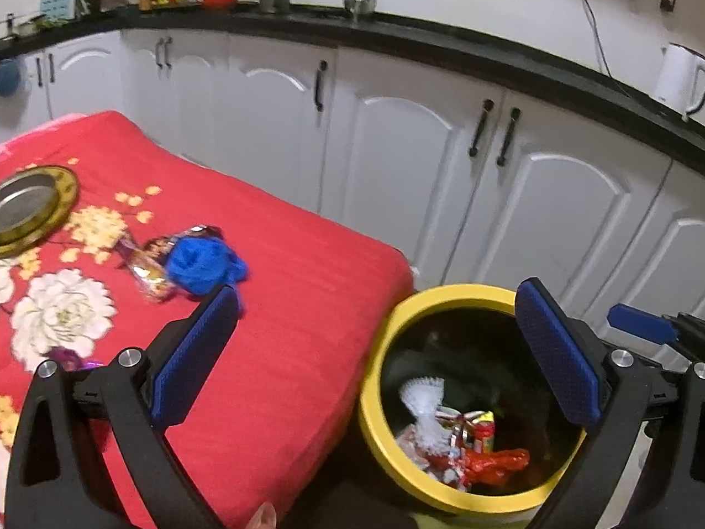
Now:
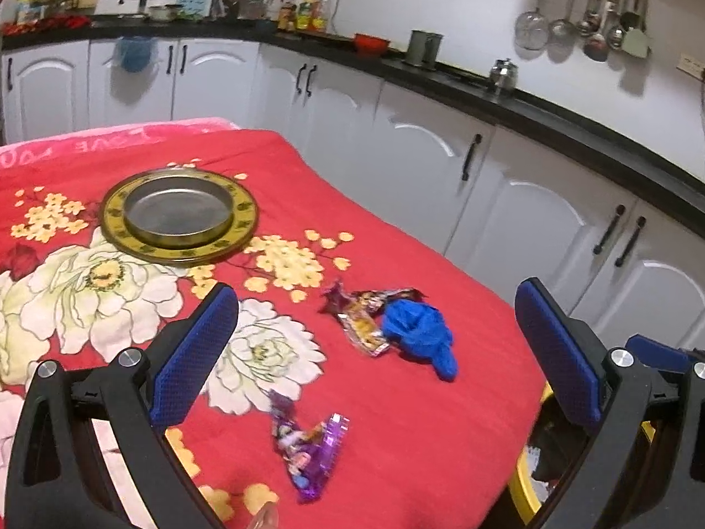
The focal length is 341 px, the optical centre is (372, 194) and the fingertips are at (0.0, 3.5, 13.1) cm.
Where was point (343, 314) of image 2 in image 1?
[133, 265]
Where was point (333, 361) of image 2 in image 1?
[123, 313]
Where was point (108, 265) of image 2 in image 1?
out of view
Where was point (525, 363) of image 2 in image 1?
[345, 287]
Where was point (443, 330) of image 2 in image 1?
[225, 262]
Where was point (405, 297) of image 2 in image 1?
[191, 235]
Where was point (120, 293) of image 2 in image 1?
out of view
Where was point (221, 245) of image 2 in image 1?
[46, 227]
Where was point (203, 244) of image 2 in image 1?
[32, 231]
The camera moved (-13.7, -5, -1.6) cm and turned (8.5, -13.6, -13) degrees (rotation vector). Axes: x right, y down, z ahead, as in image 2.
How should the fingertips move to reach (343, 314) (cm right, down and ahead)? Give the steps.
In image 1: (133, 265)
Lens distortion: too large to triangulate
Depth by eye ~ 29.3 cm
Right of the camera ~ -2.7 cm
Down from the camera ~ 10.9 cm
From the fingertips = (right, down, depth) - fingertips = (-2.7, 10.9, 29.3) - (0.0, 3.5, 13.1) = (-2.7, 7.4, 16.2) cm
Between the fingers? no
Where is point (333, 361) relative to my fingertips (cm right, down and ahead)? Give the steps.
In image 1: (123, 313)
Lens distortion: too large to triangulate
Depth by eye ~ 25.3 cm
Right of the camera ~ -3.2 cm
Down from the camera ~ 13.7 cm
From the fingertips = (right, down, depth) - fingertips = (-3.2, 13.7, 25.3) - (0.0, 3.5, 13.1) = (-3.2, 10.2, 12.2) cm
Between the fingers? no
